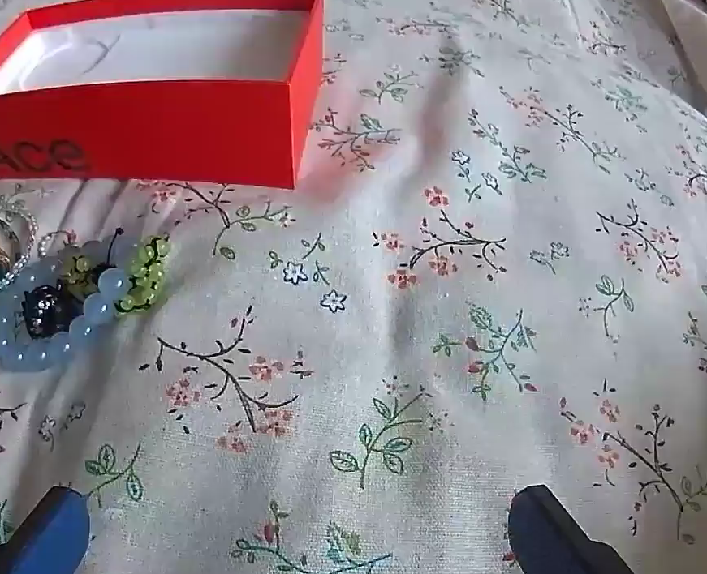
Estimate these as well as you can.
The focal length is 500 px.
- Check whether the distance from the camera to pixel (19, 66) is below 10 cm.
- No.
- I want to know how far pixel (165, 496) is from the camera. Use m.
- Pixel (165, 496) sits about 0.133 m away.
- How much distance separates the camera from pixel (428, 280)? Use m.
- Estimated at 0.199 m.
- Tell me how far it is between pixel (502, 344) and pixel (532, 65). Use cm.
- Approximately 22.4 cm.
